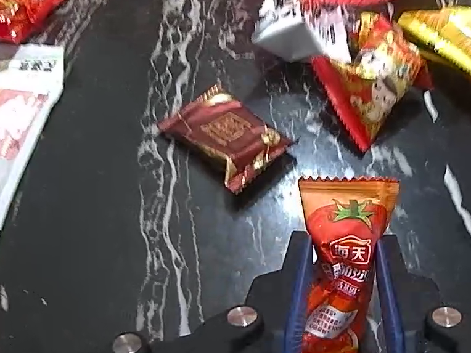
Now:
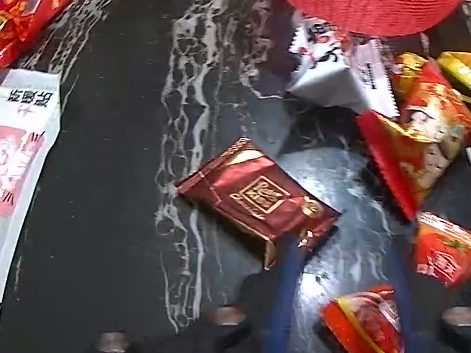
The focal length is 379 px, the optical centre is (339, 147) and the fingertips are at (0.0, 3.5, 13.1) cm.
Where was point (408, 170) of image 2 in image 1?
[357, 104]
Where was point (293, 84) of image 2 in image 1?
[257, 36]
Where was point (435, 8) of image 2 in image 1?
out of view
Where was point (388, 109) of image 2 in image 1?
[343, 57]
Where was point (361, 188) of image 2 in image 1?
[319, 126]
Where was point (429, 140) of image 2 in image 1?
[374, 76]
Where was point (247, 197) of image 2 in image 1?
[215, 128]
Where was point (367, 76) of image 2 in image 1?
[330, 35]
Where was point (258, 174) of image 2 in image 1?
[226, 112]
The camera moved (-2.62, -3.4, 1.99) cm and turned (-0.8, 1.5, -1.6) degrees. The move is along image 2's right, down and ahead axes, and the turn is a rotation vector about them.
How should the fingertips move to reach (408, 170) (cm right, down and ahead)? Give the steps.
Same point in image 1: (357, 104)
Lens distortion: small
With the camera's turn undone = (357, 104) rotated by (0.8, -1.5, 1.6) degrees = (348, 99)
Disparity in y = 99 − 170 = -71 px
Pixels from centre = 99 − 147 = -48 px
Depth = (focal length × move down − pixels from centre × move ahead) ÷ disparity = (379 × (-3.4) − (-48) × 1.99) ÷ (-71) = (-1288.6 − (-95.52)) ÷ (-71) = -1193.08 ÷ (-71) = 16.8 cm
Right of the camera = (x − centre x) × depth ÷ focal length = (408 − 339) × 16.8 ÷ 379 = 3.1 cm
Down from the camera = (y − centre y) × depth ÷ focal length = (170 − 147) × 16.8 ÷ 379 = 1.0 cm
From the fingertips = (right, down, depth) − fingertips = (3.1, 1.0, 16.8) − (0.0, 3.5, 13.1) = (3.1, -2.5, 3.7) cm
If I closed now, would that point be between the fingertips? no
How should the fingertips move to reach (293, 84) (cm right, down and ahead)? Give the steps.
Same point in image 1: (257, 36)
Lens distortion: too large to triangulate
Depth ≈ 17.0 cm
Right of the camera = (x − centre x) × depth ÷ focal length = (293 − 339) × 17.0 ÷ 379 = -2.1 cm
Down from the camera = (y − centre y) × depth ÷ focal length = (84 − 147) × 17.0 ÷ 379 = -2.8 cm
From the fingertips = (right, down, depth) − fingertips = (-2.1, -2.8, 17.0) − (0.0, 3.5, 13.1) = (-2.1, -6.3, 3.9) cm
If I closed now, would that point be between the fingertips? no
